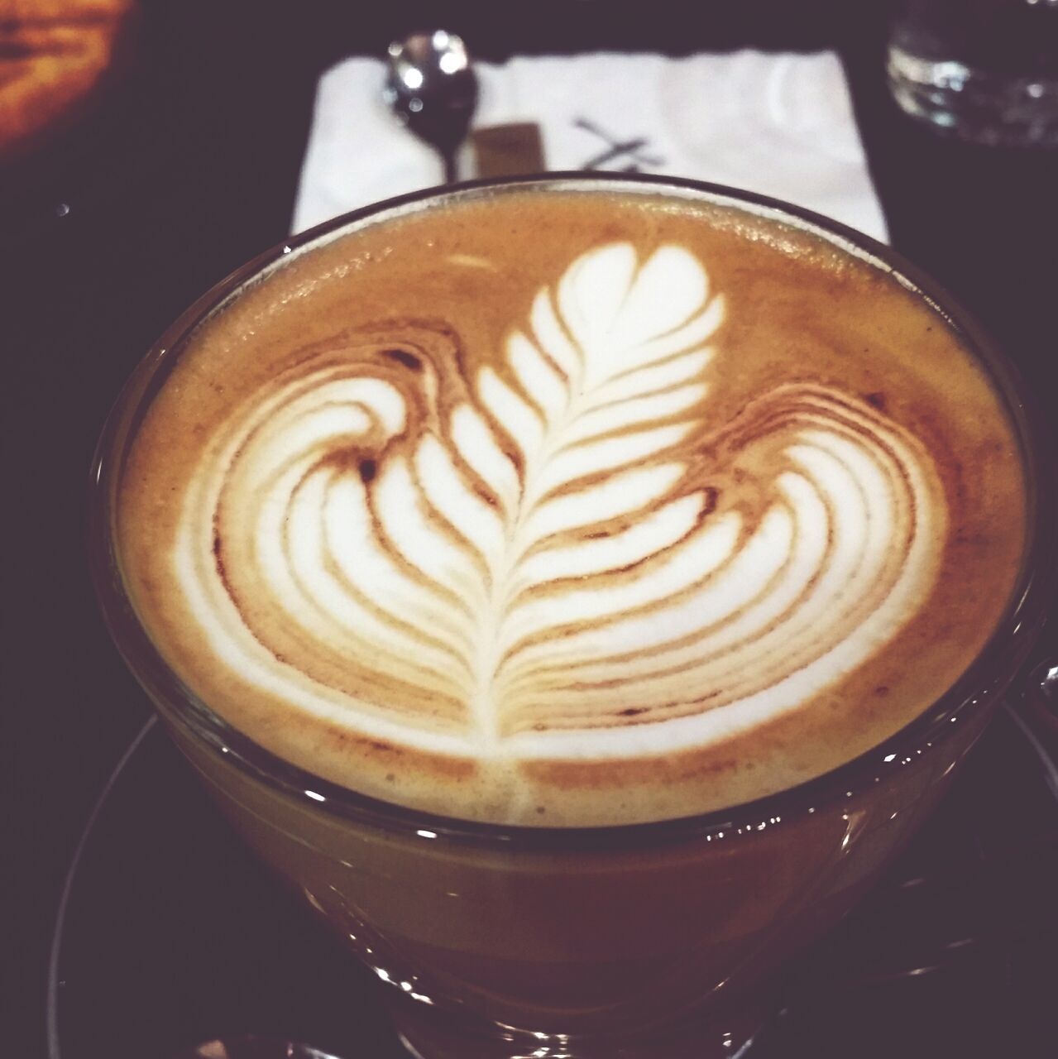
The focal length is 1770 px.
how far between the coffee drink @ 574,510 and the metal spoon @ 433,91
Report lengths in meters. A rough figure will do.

about 0.18 meters

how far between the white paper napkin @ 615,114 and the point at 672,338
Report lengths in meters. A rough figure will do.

about 0.15 meters

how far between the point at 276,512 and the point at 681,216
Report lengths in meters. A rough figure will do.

about 0.07 meters

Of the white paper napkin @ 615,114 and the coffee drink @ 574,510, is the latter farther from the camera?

no

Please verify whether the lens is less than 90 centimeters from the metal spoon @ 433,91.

yes

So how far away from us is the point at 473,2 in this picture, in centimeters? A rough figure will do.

about 42 centimeters

